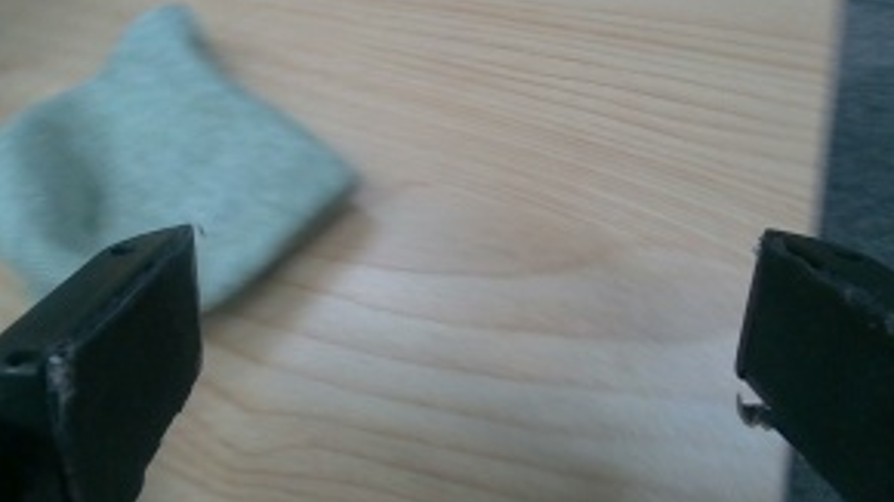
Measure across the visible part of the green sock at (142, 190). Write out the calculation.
True size: about 6.5 cm
Edge pixels: (29, 284), (255, 98)
Size in pixels = sqrt((255 - 29)^2 + (284 - 98)^2) = 293 px
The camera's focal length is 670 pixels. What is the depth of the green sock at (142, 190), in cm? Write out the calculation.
Depth = focal length * true size / size in pixels = 670 * 6.5 / 293 = 14.9 cm
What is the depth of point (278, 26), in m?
0.207
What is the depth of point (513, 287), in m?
0.155
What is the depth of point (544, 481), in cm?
13.3
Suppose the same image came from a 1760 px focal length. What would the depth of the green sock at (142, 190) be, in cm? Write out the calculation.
Depth = focal length * true size / size in pixels = 1760 * 6.5 / 293 = 39.0 cm
